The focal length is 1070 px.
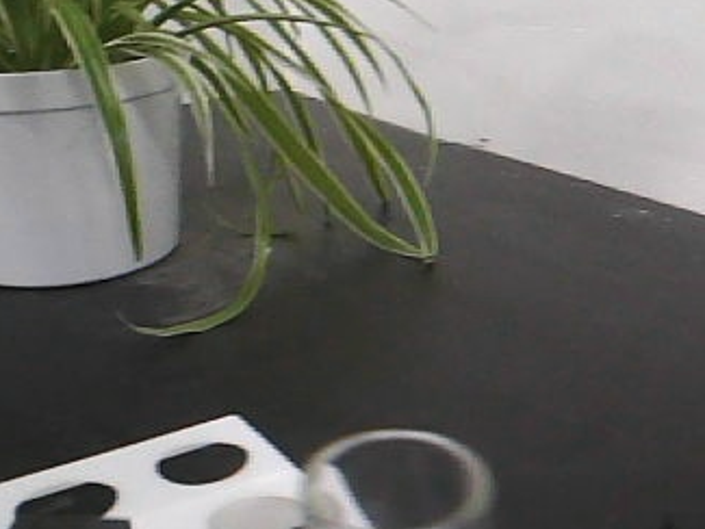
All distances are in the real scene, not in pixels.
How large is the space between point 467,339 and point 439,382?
5.3 cm

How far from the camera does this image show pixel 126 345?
0.57 metres

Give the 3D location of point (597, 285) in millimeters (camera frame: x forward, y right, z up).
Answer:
(623, 143, -12)

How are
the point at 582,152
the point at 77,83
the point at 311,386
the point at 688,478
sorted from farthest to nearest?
the point at 582,152, the point at 77,83, the point at 311,386, the point at 688,478

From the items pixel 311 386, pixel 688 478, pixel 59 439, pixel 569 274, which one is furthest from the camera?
pixel 569 274

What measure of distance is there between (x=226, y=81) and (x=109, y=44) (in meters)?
0.07

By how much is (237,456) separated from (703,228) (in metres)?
0.52

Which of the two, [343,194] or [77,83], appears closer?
[77,83]

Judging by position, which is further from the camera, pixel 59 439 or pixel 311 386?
pixel 311 386

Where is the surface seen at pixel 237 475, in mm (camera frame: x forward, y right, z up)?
(265, -28, -52)

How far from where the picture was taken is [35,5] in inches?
22.72

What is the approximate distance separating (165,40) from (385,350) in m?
0.19

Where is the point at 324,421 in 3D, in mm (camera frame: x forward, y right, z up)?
(481, -13, -71)

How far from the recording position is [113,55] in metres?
0.60

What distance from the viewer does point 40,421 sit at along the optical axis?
491 mm

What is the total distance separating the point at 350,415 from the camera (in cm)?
48.4

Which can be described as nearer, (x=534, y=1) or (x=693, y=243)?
(x=693, y=243)

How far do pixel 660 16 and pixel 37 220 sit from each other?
43.2 centimetres

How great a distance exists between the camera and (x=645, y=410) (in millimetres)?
479

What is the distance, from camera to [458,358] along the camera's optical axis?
1.758 feet

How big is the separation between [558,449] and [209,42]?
328 mm

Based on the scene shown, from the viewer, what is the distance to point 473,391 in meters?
0.50

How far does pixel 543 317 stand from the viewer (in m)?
0.58
